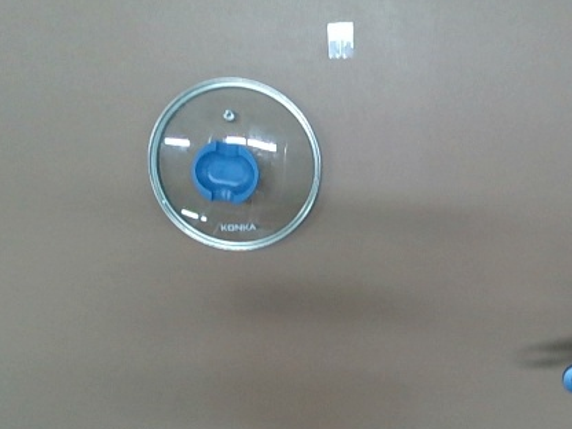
will need to grip the blue knob near (x=223, y=167), how wide is it
about 0.064 m
what is distance of the blue knob near (x=223, y=167) to the camera
about 0.489 m
